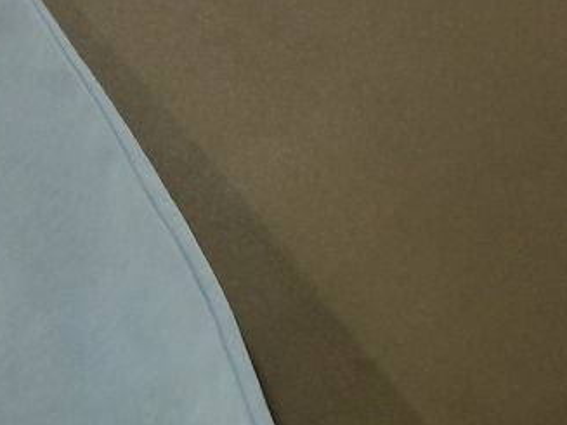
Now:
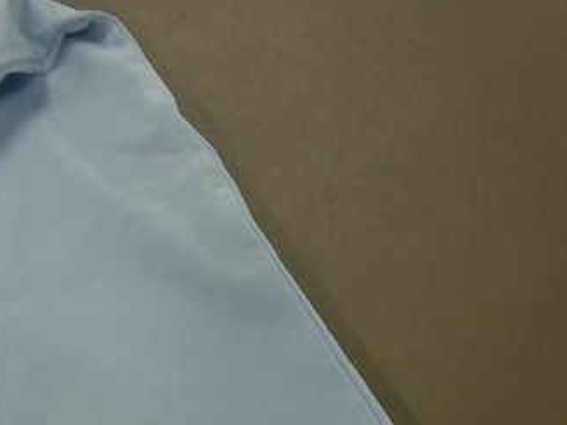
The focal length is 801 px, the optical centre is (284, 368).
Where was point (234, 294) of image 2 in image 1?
out of view
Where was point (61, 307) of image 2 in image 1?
out of view
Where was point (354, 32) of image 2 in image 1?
out of view
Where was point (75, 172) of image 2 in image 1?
out of view
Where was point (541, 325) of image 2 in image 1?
[285, 9]
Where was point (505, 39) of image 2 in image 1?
out of view
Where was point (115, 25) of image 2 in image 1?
out of view
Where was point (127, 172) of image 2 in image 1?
out of view
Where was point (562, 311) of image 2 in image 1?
out of view
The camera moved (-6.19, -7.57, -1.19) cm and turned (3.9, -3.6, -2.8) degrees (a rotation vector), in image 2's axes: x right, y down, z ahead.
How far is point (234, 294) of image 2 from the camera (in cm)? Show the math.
In image 1: out of view, so can't triangulate
Depth ~ 28.0 cm
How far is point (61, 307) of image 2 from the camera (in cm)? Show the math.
In image 1: out of view, so can't triangulate
Depth ~ 29.4 cm
